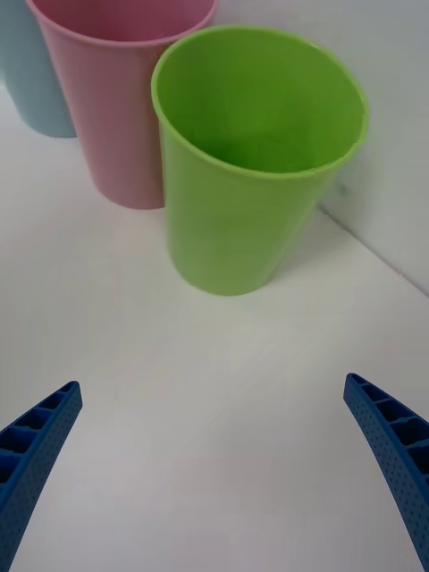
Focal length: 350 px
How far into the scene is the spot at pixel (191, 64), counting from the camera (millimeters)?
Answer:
296 millimeters
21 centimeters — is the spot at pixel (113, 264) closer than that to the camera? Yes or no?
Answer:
no
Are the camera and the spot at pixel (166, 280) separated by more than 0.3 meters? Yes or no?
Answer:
yes
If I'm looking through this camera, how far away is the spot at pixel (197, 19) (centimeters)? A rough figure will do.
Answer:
36 centimeters
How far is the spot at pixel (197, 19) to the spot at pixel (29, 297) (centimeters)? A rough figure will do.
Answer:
35 centimeters
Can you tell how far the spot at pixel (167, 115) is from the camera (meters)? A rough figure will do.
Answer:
0.31 meters
